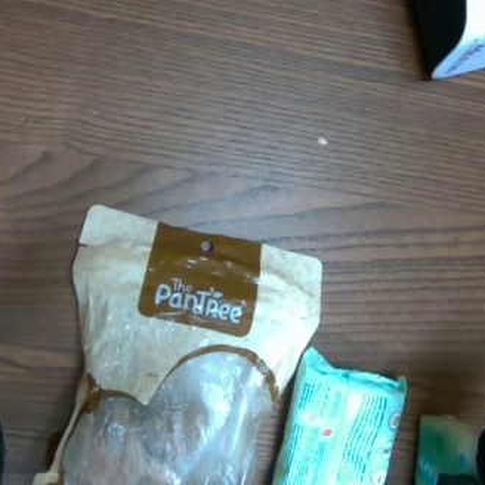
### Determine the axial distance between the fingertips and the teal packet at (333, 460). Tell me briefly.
15.1 cm.

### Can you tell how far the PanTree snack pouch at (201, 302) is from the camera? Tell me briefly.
Looks like 28.7 cm.

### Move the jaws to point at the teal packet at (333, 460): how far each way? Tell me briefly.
Slide 7.0 cm right and 17.5 cm down.

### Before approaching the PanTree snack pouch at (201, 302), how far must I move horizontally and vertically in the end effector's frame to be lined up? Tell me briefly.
Move 1.4 cm left and 7.3 cm down.

